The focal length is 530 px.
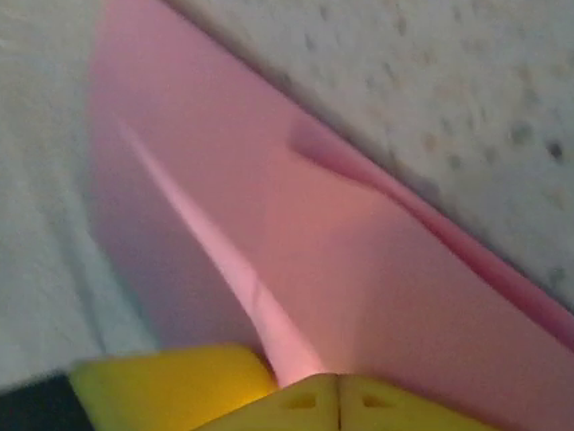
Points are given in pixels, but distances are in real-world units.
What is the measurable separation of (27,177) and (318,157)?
0.877 feet

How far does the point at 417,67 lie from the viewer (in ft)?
0.27

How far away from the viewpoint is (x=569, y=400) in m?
0.07

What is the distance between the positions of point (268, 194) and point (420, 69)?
0.153ft

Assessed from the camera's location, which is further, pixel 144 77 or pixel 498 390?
pixel 144 77

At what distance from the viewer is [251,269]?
0.407ft

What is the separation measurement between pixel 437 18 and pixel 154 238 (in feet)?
0.38

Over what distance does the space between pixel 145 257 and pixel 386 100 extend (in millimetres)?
113

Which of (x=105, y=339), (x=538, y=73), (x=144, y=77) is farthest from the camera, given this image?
(x=105, y=339)

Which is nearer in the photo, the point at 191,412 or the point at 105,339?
the point at 191,412

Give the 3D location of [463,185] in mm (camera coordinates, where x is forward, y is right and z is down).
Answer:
(77, 27, -4)

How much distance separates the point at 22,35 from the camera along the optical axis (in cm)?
31.1

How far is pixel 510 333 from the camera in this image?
7.1cm

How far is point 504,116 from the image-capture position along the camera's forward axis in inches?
2.79

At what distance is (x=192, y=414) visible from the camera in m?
0.10

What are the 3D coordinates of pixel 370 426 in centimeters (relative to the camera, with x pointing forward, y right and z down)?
(7.1, 1.1, 2.9)

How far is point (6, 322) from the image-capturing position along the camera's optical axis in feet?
1.33
